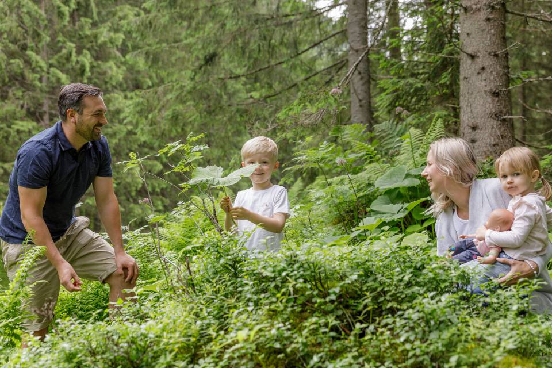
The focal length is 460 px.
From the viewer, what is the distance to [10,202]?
362cm

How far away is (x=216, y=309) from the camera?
2.38m

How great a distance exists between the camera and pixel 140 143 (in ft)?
51.0

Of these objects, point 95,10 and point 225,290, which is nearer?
point 225,290

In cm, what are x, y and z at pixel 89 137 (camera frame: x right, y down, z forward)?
(-144, -36, 356)

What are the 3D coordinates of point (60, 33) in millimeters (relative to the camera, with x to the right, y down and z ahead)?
(-6471, -4519, 13781)

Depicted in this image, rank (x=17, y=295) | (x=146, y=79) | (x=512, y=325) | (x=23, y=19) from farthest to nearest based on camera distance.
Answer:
(x=146, y=79)
(x=23, y=19)
(x=17, y=295)
(x=512, y=325)

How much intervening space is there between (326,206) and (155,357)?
381 cm

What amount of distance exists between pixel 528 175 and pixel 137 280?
10.8 feet

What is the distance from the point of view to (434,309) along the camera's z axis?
2029 millimetres

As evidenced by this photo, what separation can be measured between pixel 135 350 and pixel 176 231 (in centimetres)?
422

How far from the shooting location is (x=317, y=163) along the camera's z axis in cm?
553

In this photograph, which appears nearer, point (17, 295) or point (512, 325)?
point (512, 325)

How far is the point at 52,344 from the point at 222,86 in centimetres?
737

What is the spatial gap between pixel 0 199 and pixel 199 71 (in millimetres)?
6980

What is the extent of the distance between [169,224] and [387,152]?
3.52 metres

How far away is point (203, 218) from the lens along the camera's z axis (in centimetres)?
646

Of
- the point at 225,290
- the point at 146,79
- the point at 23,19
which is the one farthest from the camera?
the point at 146,79

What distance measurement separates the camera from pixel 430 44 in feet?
23.6

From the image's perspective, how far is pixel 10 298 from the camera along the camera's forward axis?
2936 millimetres

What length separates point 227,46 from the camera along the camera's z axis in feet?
30.0

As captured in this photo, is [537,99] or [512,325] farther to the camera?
[537,99]

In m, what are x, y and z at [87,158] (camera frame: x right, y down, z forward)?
(-1.52, -0.20, 3.70)
